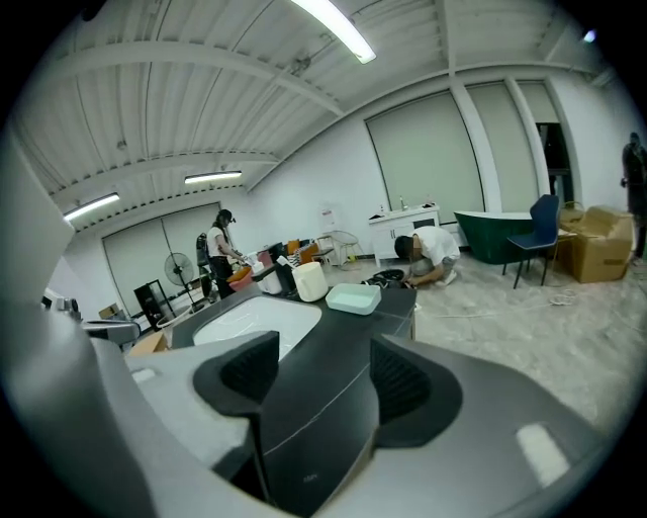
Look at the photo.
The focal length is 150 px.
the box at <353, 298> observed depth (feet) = 1.2
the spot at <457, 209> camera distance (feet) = 6.5
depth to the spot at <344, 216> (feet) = 9.9
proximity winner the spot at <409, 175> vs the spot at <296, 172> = spot at <409, 175>
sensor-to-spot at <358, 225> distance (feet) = 9.6
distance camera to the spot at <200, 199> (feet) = 11.2
